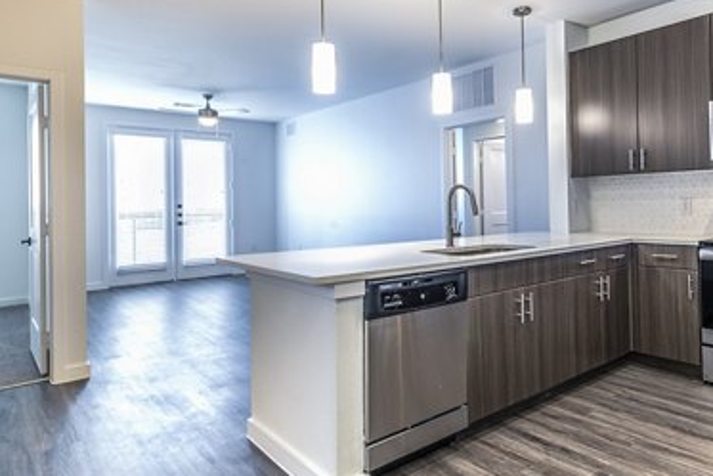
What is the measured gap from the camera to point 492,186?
5253 mm

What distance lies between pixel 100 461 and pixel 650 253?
135 inches

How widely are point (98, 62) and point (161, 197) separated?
2.93 m

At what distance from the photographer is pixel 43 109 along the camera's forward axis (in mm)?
3570

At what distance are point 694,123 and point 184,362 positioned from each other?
13.2 ft

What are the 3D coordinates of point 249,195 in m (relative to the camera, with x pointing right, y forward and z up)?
(-1.76, 8.65, 0.71)

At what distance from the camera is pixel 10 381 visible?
3624 millimetres

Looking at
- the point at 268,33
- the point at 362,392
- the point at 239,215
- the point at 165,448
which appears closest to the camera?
the point at 362,392

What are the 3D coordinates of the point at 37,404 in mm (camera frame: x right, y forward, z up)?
(-1880, 3191, -982)

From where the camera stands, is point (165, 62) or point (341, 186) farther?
point (341, 186)

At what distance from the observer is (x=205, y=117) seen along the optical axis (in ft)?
21.9

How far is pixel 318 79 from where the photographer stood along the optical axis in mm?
2460

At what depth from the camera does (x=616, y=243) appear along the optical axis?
327 cm

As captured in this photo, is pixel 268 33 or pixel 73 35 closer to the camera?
pixel 73 35

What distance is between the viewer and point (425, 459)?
2343mm

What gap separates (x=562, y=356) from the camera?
295 cm

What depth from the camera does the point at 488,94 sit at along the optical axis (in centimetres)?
504

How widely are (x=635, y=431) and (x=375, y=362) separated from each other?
4.84ft

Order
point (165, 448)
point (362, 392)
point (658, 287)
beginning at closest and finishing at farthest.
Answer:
point (362, 392) → point (165, 448) → point (658, 287)

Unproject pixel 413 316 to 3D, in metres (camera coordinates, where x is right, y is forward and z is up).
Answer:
(0.25, 2.20, -0.34)

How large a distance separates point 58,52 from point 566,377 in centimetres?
384

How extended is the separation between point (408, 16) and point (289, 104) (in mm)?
3665

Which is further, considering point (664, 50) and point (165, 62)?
point (165, 62)
